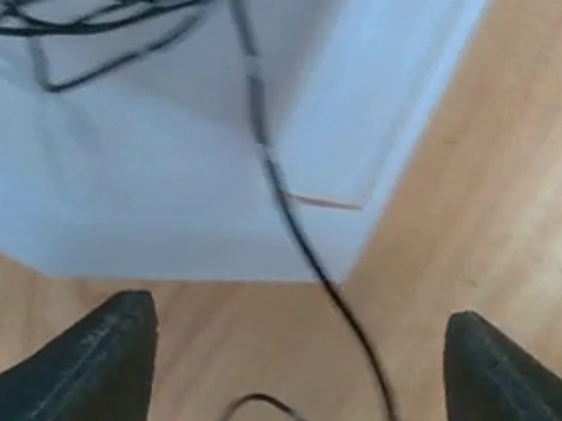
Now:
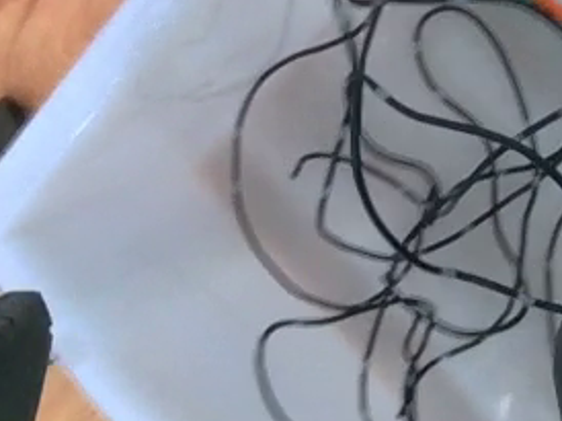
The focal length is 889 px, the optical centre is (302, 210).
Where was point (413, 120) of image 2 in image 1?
out of view
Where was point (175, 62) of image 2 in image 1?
out of view
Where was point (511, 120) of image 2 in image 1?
out of view
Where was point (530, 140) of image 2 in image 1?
out of view
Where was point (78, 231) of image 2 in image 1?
out of view
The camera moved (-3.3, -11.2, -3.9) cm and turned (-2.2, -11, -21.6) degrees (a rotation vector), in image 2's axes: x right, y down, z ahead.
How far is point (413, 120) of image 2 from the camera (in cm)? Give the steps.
In image 1: out of view, so can't triangulate
Depth ≈ 21.3 cm
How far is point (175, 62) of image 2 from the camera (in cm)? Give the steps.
In image 1: out of view, so can't triangulate
Depth ≈ 16.0 cm
